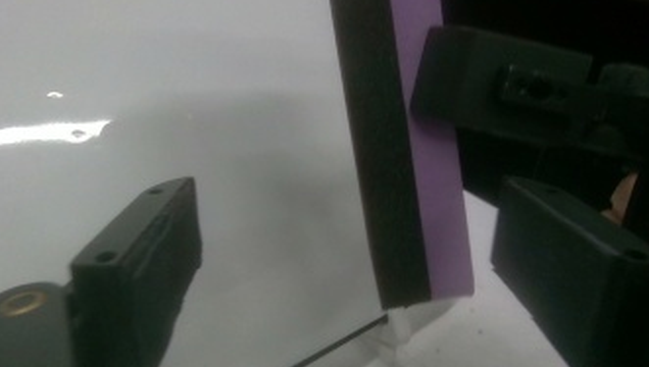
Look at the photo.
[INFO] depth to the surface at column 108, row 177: 15.0 centimetres
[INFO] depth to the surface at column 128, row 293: 6.5 centimetres
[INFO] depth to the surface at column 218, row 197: 18.0 centimetres
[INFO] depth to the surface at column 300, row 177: 21.6 centimetres
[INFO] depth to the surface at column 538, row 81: 10.7 centimetres
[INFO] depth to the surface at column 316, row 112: 23.2 centimetres
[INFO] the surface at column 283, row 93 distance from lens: 21.8 centimetres
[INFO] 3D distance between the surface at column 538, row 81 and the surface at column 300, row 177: 12.9 centimetres
